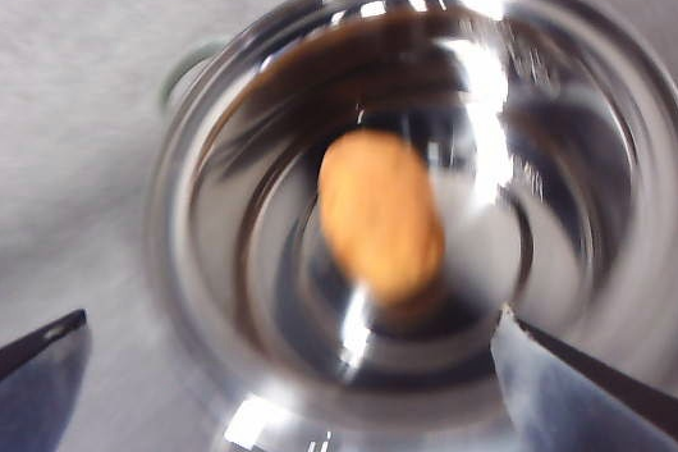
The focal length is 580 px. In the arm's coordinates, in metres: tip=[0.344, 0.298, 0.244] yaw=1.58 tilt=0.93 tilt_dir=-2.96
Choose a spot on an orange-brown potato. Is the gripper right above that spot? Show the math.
Orange-brown potato: pixel (381, 229)
Spot straight below the gripper: (350, 421)
Offset right in the picture: about 0.017 m
Offset up in the picture: about 0.088 m
Picture right, in the arm's axes = (cos(yaw), sin(yaw)) = (cos(1.58), sin(1.58)) = (-0.009, 1.000)
Picture up, in the arm's axes = (-sin(yaw), cos(yaw)) = (-1.000, -0.009)
Move = offset right * picture right + offset up * picture up = 0.017 * (-0.009, 1.000) + 0.088 * (-1.000, -0.009) = (-0.088, 0.016) m
Target = tip + move = (0.344, 0.298) + (-0.088, 0.016) = (0.256, 0.314) m
Length of the move = sqrt((-0.088)^2 + 0.016^2) = 0.089 m
Lined up (within 0.02 m)? 0.089 >= 0.02, so no
